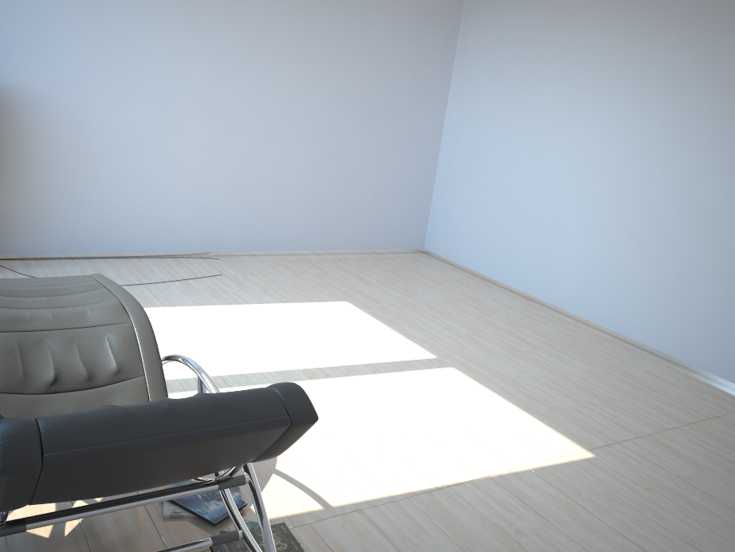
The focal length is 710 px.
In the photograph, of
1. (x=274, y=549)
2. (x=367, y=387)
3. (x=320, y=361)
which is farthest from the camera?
(x=320, y=361)

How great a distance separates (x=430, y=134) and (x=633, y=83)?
2417 millimetres

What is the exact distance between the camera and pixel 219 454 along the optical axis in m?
1.78

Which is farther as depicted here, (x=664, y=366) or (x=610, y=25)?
(x=610, y=25)

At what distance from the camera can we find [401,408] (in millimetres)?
4051

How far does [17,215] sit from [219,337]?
87.0 inches

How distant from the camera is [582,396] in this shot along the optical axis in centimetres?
459

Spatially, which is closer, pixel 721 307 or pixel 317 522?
pixel 317 522

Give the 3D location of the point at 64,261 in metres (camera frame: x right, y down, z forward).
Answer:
(-2.51, -0.12, 5.87)

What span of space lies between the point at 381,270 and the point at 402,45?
2.28m

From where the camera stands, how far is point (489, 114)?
7088 mm

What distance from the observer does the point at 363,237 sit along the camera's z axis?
7.54 metres

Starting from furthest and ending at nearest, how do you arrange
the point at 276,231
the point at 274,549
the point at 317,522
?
the point at 276,231 → the point at 317,522 → the point at 274,549

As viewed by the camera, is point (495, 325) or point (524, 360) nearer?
point (524, 360)

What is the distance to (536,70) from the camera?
6561 millimetres

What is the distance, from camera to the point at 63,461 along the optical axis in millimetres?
1492

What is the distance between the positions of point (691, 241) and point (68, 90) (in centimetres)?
496

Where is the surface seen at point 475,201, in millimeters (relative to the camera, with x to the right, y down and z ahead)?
(1119, -772, 7305)

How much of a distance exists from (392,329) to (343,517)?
246cm

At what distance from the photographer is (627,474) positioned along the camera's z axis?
3653mm

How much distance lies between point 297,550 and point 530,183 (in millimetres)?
4810

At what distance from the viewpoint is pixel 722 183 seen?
201 inches

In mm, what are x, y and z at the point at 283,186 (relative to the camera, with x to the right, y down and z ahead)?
(-813, -868, 6846)
